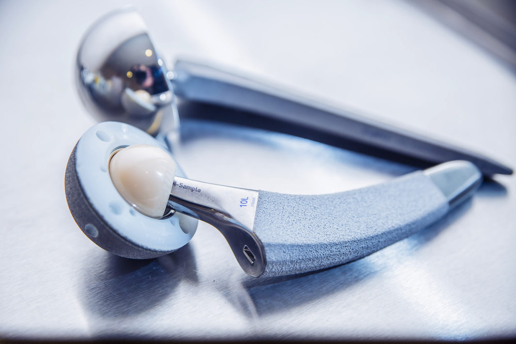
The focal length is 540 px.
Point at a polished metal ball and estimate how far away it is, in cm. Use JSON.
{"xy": [125, 75], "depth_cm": 19.4}
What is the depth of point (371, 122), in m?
0.22
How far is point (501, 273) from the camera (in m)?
0.18
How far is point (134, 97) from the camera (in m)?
0.20
